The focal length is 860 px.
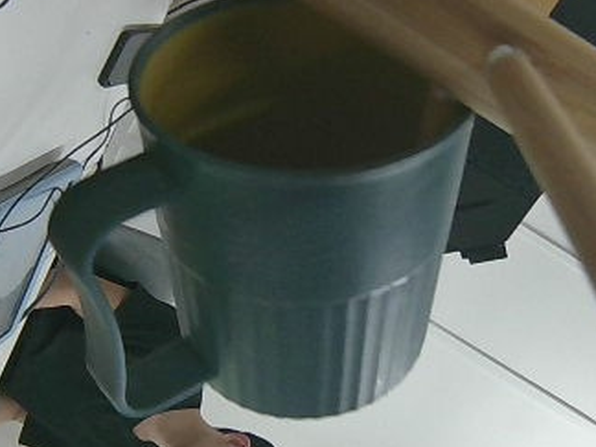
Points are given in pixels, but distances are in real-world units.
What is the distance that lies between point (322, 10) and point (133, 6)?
35.87 inches

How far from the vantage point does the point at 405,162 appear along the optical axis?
0.165 metres

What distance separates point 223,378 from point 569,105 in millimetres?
106

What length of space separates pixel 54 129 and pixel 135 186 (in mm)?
912

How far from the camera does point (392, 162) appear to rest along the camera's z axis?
0.164 m

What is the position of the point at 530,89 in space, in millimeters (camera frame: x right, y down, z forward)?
(43, -25, 157)

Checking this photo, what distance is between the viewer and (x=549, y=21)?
0.572ft

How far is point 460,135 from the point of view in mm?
177

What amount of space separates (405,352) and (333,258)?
4.6 cm

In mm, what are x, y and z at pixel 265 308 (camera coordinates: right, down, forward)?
(-7, 18, 185)

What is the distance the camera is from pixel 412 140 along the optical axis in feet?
0.676

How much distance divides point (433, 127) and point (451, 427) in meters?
2.709

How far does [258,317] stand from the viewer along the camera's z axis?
0.188m

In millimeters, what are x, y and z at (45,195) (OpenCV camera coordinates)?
(-302, -33, 1047)

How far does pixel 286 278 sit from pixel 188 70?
0.188 feet

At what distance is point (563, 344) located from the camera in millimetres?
2593

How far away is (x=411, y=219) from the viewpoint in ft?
0.579

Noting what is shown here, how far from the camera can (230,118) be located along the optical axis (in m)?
0.209
